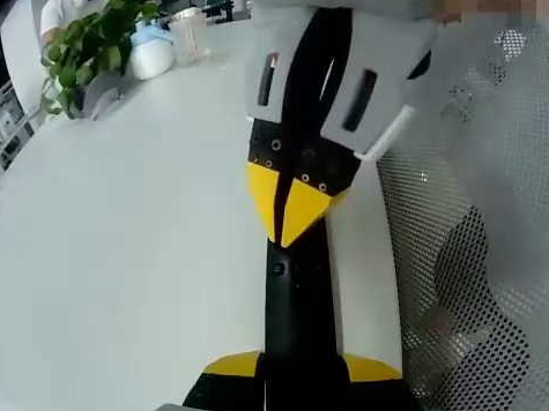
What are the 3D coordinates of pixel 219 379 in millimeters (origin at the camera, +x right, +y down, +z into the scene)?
(-23, 62, 71)

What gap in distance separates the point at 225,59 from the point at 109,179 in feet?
1.250

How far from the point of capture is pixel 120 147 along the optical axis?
27.9cm

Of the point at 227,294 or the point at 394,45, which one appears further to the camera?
the point at 227,294

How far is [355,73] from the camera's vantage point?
0.081m

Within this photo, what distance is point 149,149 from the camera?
25.9cm

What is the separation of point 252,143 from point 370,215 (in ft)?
0.330

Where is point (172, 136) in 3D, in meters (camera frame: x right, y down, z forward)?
(-0.122, -0.084, 0.267)

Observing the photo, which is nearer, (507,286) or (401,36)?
(401,36)

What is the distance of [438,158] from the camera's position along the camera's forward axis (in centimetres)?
16.2

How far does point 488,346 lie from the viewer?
82 millimetres

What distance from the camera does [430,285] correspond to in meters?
0.139

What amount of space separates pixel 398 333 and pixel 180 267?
146 millimetres

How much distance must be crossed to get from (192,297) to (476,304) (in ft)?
0.601

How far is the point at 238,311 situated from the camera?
134 mm

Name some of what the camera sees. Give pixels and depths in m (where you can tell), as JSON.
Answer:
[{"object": "remote", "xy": [297, 329], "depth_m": 0.113}, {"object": "perforated mesh basket", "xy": [522, 225]}]

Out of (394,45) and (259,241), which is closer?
(394,45)

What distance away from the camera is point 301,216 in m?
0.115
